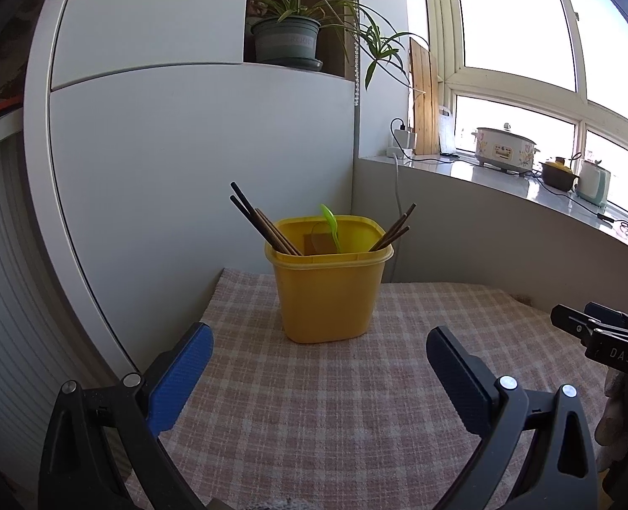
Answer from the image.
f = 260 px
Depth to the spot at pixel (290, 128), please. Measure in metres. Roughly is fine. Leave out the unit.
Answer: 0.45
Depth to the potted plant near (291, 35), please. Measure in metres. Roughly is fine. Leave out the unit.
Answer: 0.37
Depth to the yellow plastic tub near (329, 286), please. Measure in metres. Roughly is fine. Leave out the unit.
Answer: 0.28
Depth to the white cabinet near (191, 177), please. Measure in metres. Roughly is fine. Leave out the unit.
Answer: 0.35
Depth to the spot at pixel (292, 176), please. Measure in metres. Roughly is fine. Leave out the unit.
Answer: 0.50
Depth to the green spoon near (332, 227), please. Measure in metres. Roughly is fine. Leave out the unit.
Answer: 0.35
